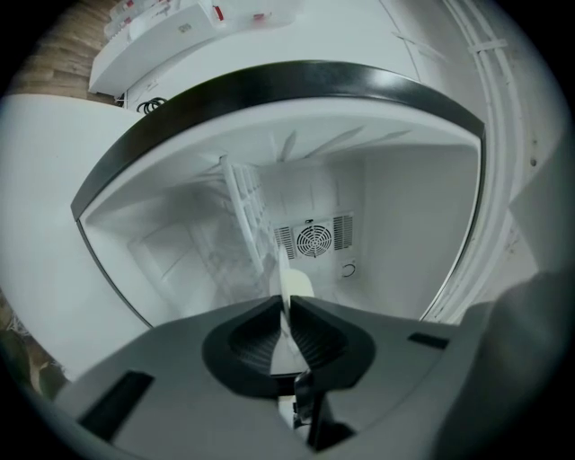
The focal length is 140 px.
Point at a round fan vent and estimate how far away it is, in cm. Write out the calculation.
Pixel: (314, 240)
Opposite edges: (302, 252), (326, 228)
Size in pixels = √((326 − 302)² + (252 − 228)²) = 34 px
True size ≈ 7.8 cm
Distance = focal length × true size / size in pixels = 140 × 7.8 / 34 = 32.1 cm
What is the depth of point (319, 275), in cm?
35.5
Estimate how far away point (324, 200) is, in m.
0.273
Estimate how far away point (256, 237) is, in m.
0.133
